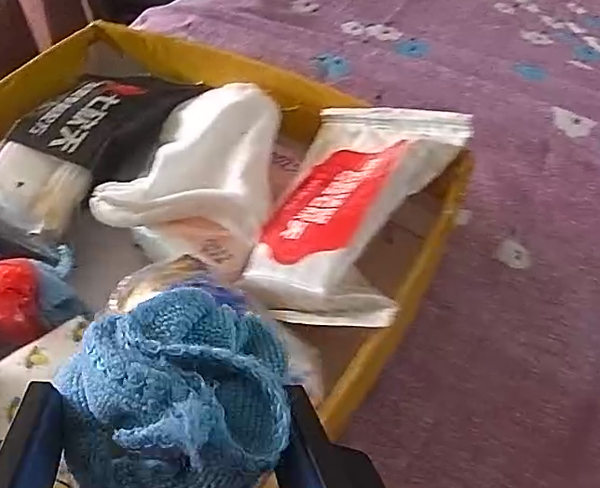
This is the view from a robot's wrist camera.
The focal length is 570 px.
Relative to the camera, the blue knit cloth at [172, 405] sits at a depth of 97 millimeters.
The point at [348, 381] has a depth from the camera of 172 millimeters.
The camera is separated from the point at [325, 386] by 178 millimeters.
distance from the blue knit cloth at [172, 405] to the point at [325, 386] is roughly 88 millimeters
